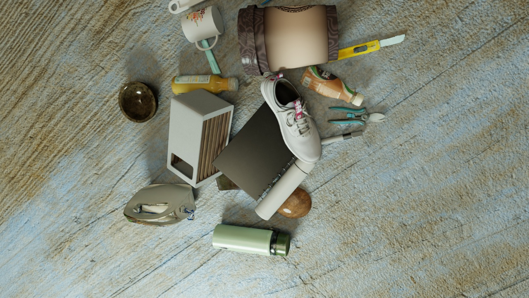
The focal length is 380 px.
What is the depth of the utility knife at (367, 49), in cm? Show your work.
Opposite edges: (338, 55), (404, 37)
True size parallel to the image plane: about 17.6 cm
Size in the image = sqrt((404 - 338)^2 + (55 - 37)^2) = 68 px
Depth = focal length * true size / size in the image = 380 * 17.6 / 68 = 98.4 cm
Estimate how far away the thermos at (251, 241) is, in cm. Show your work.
Opposite edges: (212, 234), (290, 246)
True size parallel to the image plane: about 23.7 cm
Size in the image = sqrt((290 - 212)^2 + (246 - 234)^2) = 79 px
Depth = focal length * true size / size in the image = 380 * 23.7 / 79 = 114.0 cm
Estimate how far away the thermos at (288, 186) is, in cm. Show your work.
Opposite edges: (305, 163), (259, 216)
True size parallel to the image plane: about 20.1 cm
Size in the image = sqrt((305 - 259)^2 + (216 - 163)^2) = 70 px
Depth = focal length * true size / size in the image = 380 * 20.1 / 70 = 109.1 cm
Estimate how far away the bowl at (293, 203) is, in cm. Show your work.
Opposite edges: (307, 192), (285, 217)
True size parallel to the image plane: about 9.7 cm
Size in the image = sqrt((307 - 285)^2 + (217 - 192)^2) = 33 px
Depth = focal length * true size / size in the image = 380 * 9.7 / 33 = 111.7 cm
